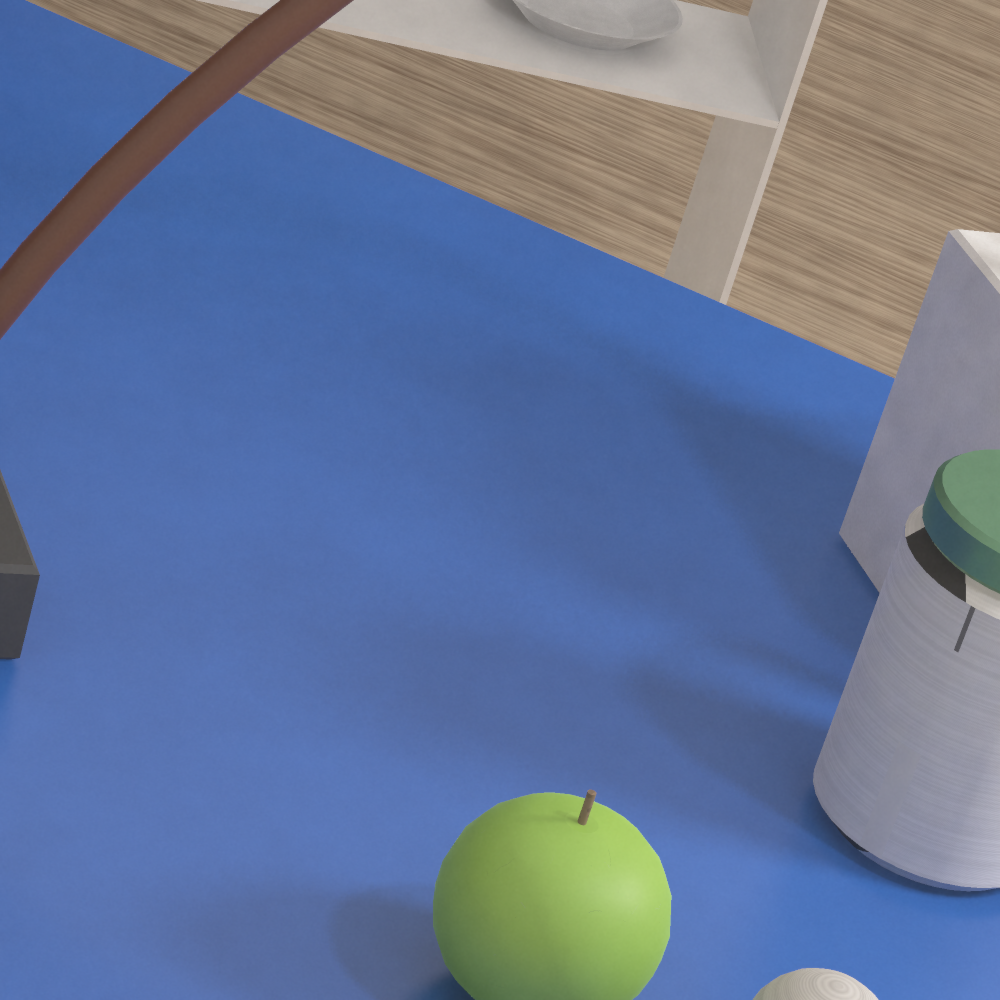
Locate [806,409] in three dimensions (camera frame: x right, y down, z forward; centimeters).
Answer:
(11.4, -3.4, 140.8)

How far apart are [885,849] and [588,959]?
0.167 m

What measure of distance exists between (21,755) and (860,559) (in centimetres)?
34.9

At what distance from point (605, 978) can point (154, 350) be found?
0.380 meters

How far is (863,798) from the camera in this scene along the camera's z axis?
1.148m

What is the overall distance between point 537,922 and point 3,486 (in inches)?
9.49

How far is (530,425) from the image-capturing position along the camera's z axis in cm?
134.0

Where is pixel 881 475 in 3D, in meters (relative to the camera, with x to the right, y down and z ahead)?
(0.131, -0.008, 1.302)

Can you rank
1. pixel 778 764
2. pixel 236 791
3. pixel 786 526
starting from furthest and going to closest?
pixel 786 526 > pixel 778 764 > pixel 236 791

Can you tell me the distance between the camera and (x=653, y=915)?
102.1cm

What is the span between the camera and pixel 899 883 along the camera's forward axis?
45.33 inches

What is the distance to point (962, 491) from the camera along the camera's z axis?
1.122 meters

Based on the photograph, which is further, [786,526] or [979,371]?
[786,526]

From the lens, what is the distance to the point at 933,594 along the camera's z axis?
43.87 inches

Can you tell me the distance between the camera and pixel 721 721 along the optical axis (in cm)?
120.4

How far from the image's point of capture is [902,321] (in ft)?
10.822

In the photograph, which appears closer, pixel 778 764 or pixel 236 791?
pixel 236 791

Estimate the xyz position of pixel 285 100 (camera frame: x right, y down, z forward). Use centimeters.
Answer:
(-18.9, -35.2, 335.2)

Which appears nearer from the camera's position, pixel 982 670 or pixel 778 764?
pixel 982 670

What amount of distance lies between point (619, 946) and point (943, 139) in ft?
8.982

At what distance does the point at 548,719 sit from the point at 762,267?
2167mm

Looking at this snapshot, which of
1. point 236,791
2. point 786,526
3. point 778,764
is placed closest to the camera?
point 236,791

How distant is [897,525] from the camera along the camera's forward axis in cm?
129.0
